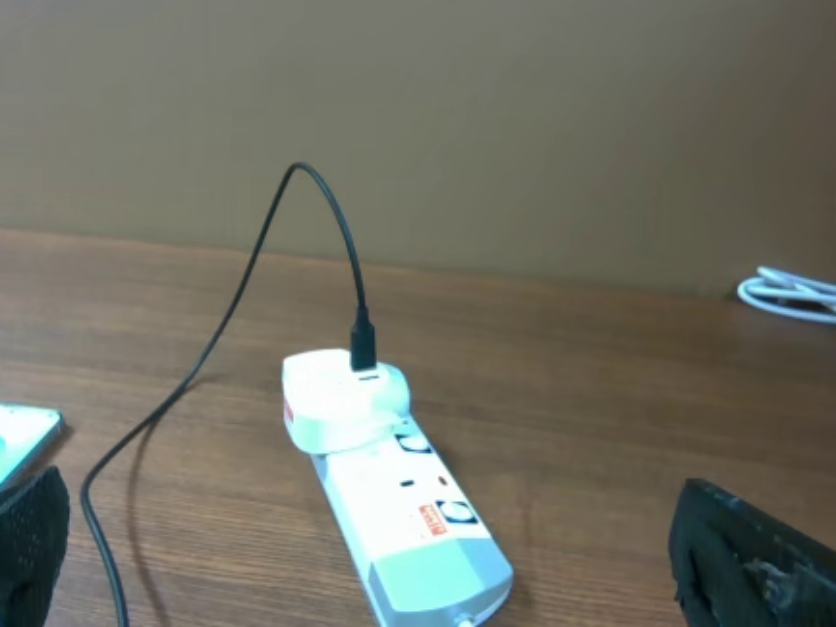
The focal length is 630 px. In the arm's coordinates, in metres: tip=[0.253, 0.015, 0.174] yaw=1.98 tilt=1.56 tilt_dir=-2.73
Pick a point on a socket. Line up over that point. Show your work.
Socket: pixel (406, 500)
Going straight down, the gripper lands: below the image
Gap right in the image ≈ 0.028 m
Gap up in the image ≈ 0.167 m
Image right, in the arm's axes = (cos(yaw), sin(yaw)) = (cos(1.98), sin(1.98)) = (-0.398, 0.917)
Image up, in the arm's axes = (-sin(yaw), cos(yaw)) = (-0.917, -0.398)
Move = gap right · image right + gap up · image up = 0.028 · (-0.398, 0.917) + 0.167 · (-0.917, -0.398) = (-0.164, -0.041) m
Goal = tip + move = (0.253, 0.015) + (-0.164, -0.041) = (0.089, -0.026) m
Length of the move = √((-0.164)² + (-0.041)²) = 0.169 m
Lined up before the move (within 0.02 m)? 0.169 ≥ 0.02, so no
